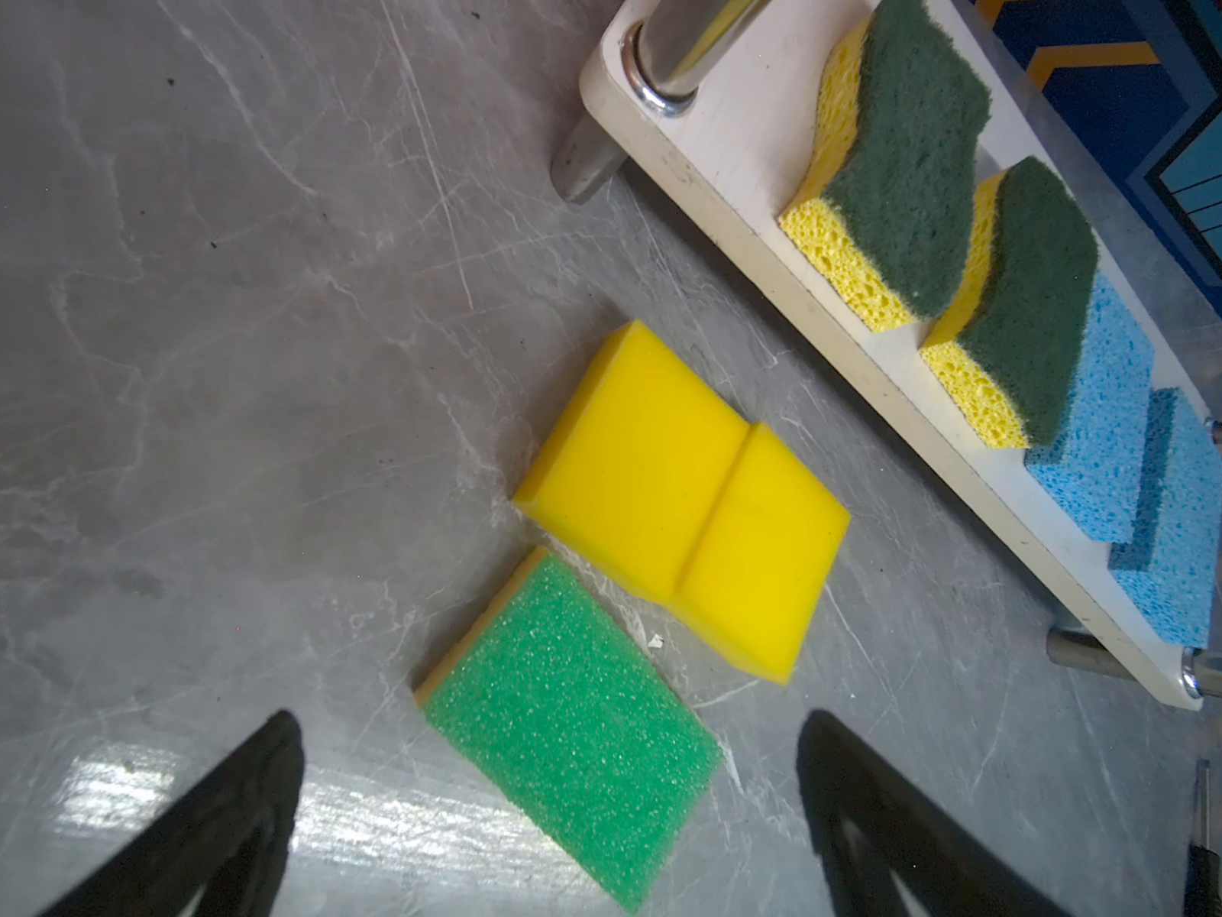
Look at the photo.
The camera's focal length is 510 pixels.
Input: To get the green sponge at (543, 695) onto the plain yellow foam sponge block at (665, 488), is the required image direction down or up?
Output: up
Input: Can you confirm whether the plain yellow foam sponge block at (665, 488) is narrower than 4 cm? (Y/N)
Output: N
